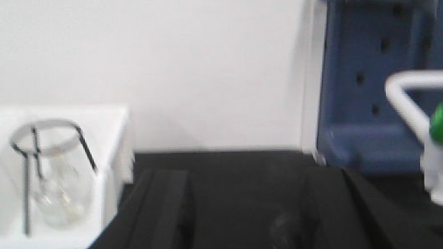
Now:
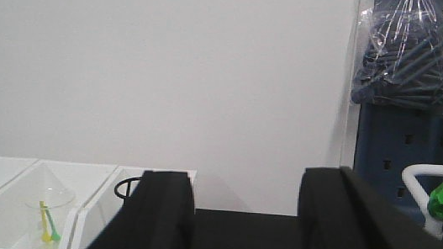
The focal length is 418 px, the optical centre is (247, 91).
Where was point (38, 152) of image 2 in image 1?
out of view
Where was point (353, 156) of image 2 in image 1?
[320, 71]
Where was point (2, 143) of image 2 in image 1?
out of view
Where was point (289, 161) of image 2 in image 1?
[243, 84]
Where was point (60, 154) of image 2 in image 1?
out of view
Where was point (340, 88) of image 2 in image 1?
out of view
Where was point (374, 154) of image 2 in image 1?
[345, 66]
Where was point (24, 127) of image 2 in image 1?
out of view
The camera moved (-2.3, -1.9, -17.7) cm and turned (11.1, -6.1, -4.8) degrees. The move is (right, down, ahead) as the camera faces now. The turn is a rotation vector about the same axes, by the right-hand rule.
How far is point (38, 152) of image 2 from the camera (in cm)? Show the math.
Same point in image 1: out of view, so can't triangulate
Depth ~ 88.5 cm
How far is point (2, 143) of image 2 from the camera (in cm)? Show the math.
Same point in image 1: out of view, so can't triangulate
Depth ~ 88.4 cm
